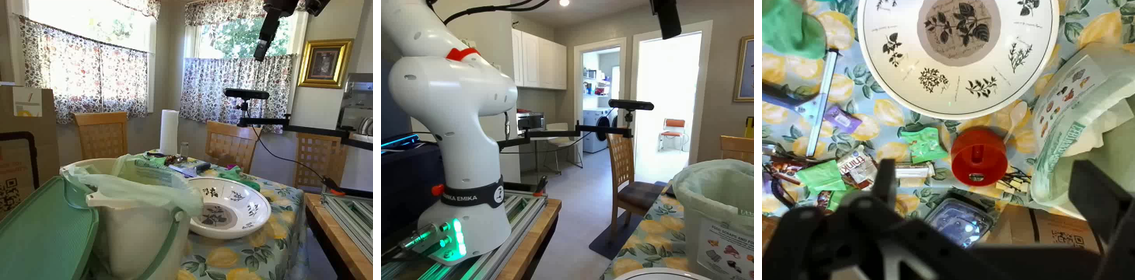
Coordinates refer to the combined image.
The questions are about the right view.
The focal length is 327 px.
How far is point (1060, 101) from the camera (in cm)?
55.4
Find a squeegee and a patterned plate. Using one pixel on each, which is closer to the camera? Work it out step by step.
Squeegee: pixel (822, 101), depth ~ 73.0 cm
Patterned plate: pixel (904, 75), depth ~ 64.7 cm
Comparison: 64.7 < 73.0
Answer: patterned plate
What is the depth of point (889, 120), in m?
0.748
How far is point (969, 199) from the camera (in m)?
0.860
